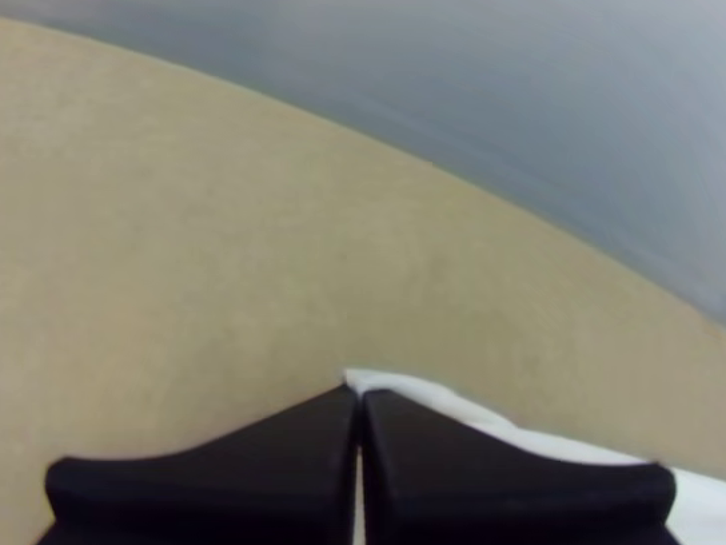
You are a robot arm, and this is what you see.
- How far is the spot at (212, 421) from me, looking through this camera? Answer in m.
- I'd estimate 0.138 m.
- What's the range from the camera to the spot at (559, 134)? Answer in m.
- The spot at (559, 134) sits about 0.355 m away.
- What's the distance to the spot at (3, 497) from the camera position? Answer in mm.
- The camera is 95 mm from the spot at (3, 497).
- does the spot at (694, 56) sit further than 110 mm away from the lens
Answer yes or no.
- Yes
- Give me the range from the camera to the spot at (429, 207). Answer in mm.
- The depth is 231 mm.
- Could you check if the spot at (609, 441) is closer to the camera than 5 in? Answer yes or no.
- No
